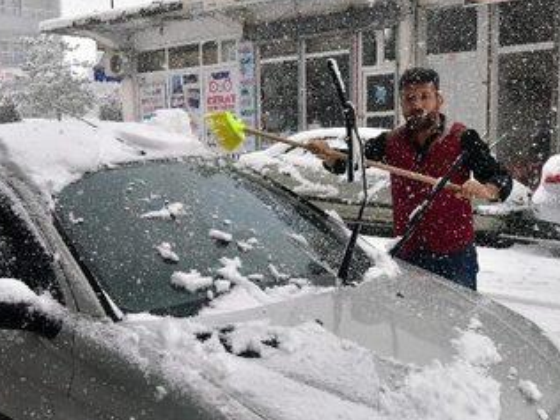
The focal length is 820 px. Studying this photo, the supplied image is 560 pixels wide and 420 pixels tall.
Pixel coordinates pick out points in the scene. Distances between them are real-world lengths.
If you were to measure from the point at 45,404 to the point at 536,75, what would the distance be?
12.4 meters

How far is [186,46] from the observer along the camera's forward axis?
19953mm

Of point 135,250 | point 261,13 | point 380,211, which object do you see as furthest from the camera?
point 261,13

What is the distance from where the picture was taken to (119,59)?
21.6 meters

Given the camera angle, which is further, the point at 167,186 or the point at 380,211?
the point at 380,211

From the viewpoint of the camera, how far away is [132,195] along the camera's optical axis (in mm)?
3158

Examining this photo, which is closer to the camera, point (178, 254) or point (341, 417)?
point (341, 417)

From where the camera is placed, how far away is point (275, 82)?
58.5ft

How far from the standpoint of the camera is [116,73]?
2174 cm

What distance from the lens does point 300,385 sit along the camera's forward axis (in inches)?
91.5

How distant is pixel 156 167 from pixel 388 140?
4.37ft

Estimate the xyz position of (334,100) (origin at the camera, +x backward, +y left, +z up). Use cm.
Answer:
(-1698, -109, 224)

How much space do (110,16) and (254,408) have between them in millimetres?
17712

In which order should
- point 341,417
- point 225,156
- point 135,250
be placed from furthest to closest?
1. point 225,156
2. point 135,250
3. point 341,417

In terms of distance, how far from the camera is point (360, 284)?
320 cm

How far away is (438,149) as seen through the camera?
4.01m

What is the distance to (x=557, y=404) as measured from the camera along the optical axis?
260 cm

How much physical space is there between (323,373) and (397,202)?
1.99 metres

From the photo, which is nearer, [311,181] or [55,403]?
[55,403]

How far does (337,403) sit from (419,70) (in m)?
2.18

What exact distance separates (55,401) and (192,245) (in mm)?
773

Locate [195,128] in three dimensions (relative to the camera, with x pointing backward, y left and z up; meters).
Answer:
(-19.61, 2.02, 1.94)

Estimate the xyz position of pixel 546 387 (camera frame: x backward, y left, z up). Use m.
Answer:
(-2.66, -0.86, -0.57)
